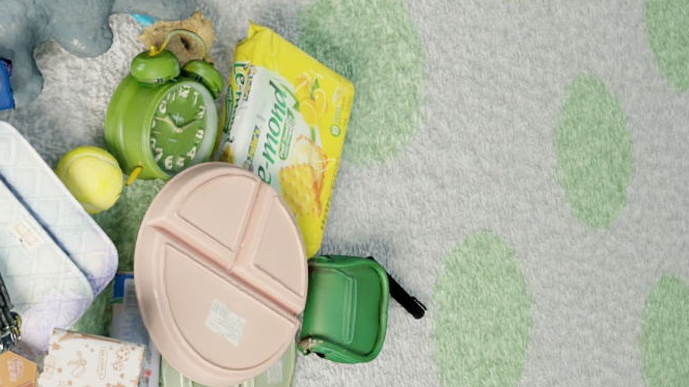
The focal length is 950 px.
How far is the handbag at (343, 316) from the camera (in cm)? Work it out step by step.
Edge pixels: (343, 256), (343, 363)
Real span across the line of sight ≈ 12.8 cm
Span in the image = 363 - 256 = 107 px
Distance = focal length × real span / span in the image = 950 × 12.8 / 107 = 113.6 cm
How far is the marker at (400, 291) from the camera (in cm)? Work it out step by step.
Edge pixels: (382, 272), (426, 312)
Real span across the line of sight ≈ 7.8 cm
Span in the image = √((426 - 382)² + (312 - 272)²) = 59 px
Distance = focal length × real span / span in the image = 950 × 7.8 / 59 = 125.6 cm
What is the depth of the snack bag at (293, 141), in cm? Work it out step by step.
Edge pixels: (253, 23), (311, 256)
Real span across the line of sight ≈ 27.1 cm
Span in the image = √((311 - 253)² + (256 - 23)²) = 240 px
Distance = focal length × real span / span in the image = 950 × 27.1 / 240 = 107.3 cm
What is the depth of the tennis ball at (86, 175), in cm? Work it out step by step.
Edge pixels: (69, 150), (113, 205)
Real span across the line of sight ≈ 6.7 cm
Span in the image = √((113 - 69)² + (205 - 150)²) = 70 px
Distance = focal length × real span / span in the image = 950 × 6.7 / 70 = 90.9 cm
